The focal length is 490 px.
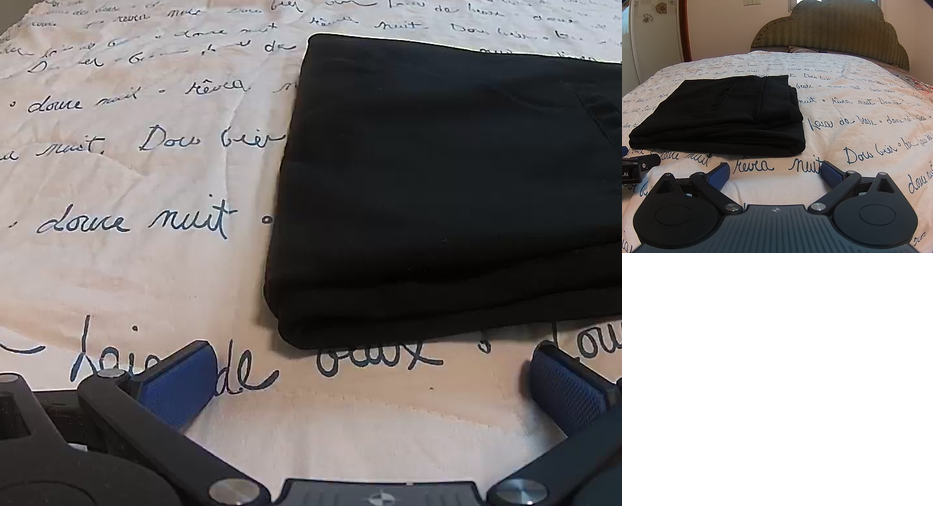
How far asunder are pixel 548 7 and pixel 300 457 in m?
0.541

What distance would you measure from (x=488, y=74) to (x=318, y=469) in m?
0.215

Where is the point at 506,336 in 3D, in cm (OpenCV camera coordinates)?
(6.0, 2.6, 14.1)

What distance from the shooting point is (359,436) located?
12.1 cm

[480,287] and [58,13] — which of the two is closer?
[480,287]

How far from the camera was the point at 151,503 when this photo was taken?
59 millimetres

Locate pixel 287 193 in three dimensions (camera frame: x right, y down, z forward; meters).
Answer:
(-0.009, -0.021, 0.179)

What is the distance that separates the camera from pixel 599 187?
0.165m

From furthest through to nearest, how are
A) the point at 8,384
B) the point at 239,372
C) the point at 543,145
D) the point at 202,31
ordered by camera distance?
the point at 202,31, the point at 543,145, the point at 239,372, the point at 8,384

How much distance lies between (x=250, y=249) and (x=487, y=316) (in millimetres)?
87

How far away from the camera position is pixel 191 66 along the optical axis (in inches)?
12.56

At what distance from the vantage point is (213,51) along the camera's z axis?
1.117ft

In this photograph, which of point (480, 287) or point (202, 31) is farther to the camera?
point (202, 31)

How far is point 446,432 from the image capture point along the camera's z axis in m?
0.120

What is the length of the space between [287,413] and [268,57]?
26.8 cm

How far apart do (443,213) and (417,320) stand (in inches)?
1.49

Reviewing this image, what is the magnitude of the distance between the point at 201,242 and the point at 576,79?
21.6cm

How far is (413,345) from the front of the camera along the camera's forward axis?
0.141m

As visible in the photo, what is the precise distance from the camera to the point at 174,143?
239 mm

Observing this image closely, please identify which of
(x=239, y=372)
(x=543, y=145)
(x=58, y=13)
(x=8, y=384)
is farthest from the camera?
(x=58, y=13)

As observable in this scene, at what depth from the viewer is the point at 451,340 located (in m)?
0.141

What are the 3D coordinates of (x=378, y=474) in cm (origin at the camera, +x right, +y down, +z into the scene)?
(1.5, 5.5, 11.3)
